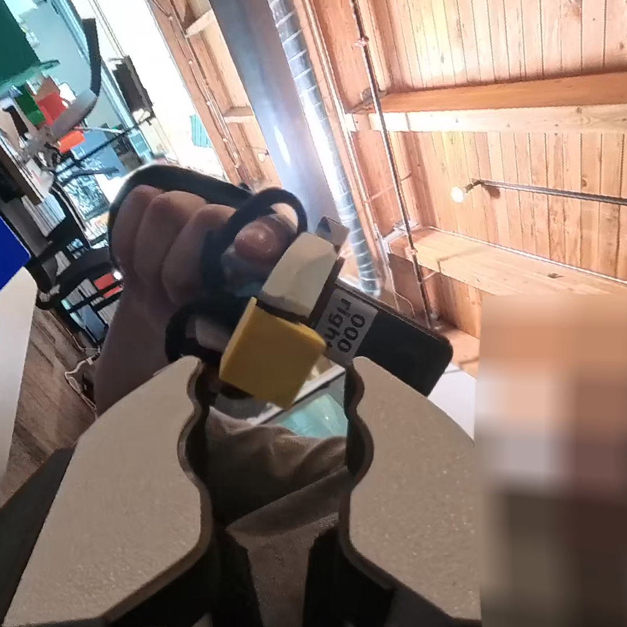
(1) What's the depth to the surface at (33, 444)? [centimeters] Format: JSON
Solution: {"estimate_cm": 191.2}
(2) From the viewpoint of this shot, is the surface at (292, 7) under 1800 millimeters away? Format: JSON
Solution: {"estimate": false}
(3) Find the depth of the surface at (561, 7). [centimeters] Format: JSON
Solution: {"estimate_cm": 287.7}
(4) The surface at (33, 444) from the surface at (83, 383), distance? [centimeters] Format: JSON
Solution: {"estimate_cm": 127.6}
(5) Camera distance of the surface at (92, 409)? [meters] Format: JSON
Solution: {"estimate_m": 2.999}
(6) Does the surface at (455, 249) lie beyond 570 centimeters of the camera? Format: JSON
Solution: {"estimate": false}
